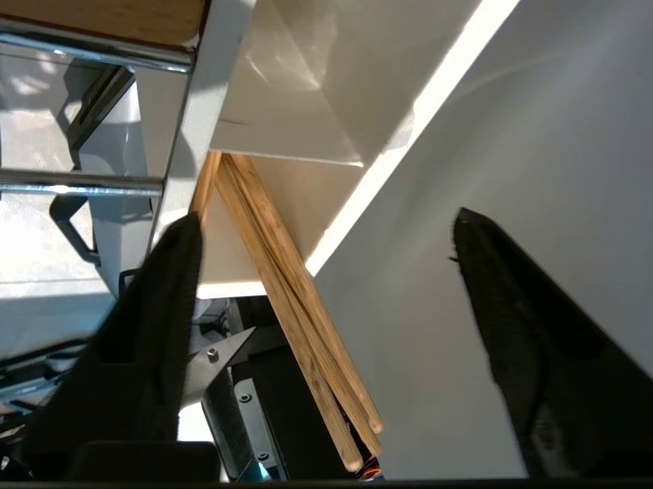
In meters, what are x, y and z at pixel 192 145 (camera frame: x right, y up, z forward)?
(-0.044, 0.032, 0.141)

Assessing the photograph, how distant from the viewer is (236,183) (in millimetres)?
224

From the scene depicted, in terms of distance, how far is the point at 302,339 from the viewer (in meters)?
0.199

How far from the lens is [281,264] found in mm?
210

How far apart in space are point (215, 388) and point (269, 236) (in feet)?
0.876

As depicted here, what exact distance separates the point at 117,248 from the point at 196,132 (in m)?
0.638

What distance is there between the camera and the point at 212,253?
0.214 metres

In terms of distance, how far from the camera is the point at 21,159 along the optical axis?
2.846 ft

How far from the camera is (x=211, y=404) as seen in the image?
0.420m

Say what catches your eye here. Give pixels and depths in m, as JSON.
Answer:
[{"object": "chopsticks", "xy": [280, 285], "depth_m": 0.208}]

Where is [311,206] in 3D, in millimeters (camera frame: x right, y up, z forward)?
(-8, 18, 210)

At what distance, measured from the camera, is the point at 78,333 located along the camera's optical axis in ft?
4.527

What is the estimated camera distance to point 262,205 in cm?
22.1
